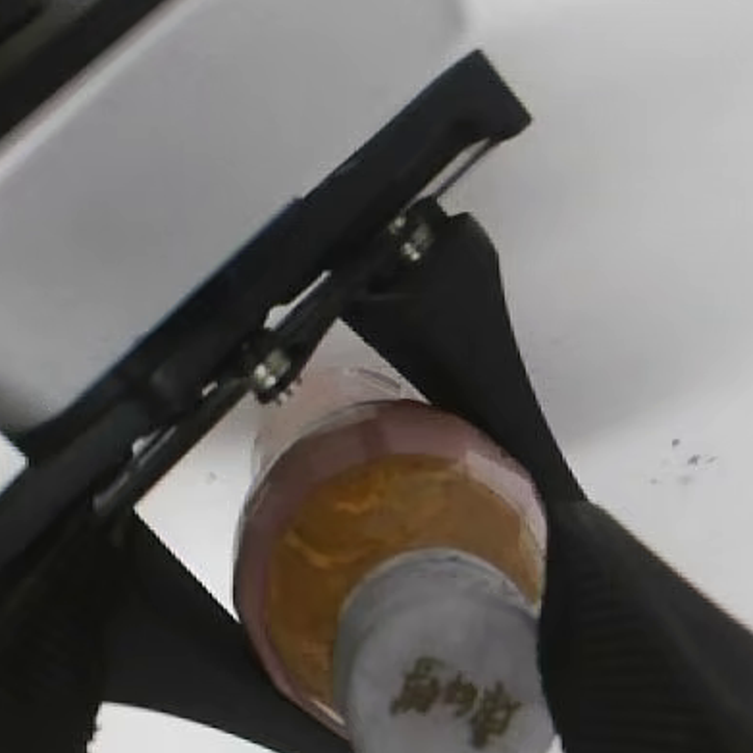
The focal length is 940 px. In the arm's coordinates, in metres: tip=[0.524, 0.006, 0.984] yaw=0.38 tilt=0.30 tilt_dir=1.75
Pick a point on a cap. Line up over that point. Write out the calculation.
Cap: at (449, 698)
Spot straight below the gripper: (315, 529)
Offset right in the picture ~ 0.015 m
Offset up in the picture ~ -0.014 m
Picture right, in the arm's axes = (cos(yaw), sin(yaw)) = (cos(0.38), sin(0.38)) = (0.929, 0.371)
Picture up, in the arm's axes = (-sin(yaw), cos(yaw)) = (-0.371, 0.929)
Move = offset right * picture right + offset up * picture up = 0.015 * (0.929, 0.371) + (-0.014) * (-0.371, 0.929) = (0.019, -0.007) m
Goal = tip + move = (0.524, 0.006) + (0.019, -0.007) = (0.543, -0.001) m
Length of the move = sqrt(0.019**2 + (-0.007)**2) = 0.02025 m
Lined up before moving (within 0.02 m)? 0.02025 >= 0.02, so no
